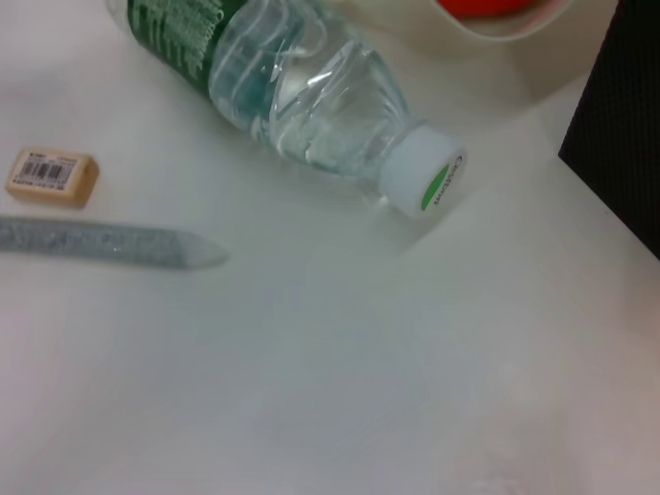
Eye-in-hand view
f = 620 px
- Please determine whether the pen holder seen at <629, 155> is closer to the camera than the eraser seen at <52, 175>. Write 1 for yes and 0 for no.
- 1
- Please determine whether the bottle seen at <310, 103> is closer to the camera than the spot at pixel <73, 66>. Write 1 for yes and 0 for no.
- 1
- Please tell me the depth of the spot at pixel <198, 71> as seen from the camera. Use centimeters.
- 25.3 cm
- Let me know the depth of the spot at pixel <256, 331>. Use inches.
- 9.7 in
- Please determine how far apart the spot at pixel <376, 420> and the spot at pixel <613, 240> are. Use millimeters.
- 118 mm
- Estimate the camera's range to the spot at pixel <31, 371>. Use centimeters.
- 24.6 cm
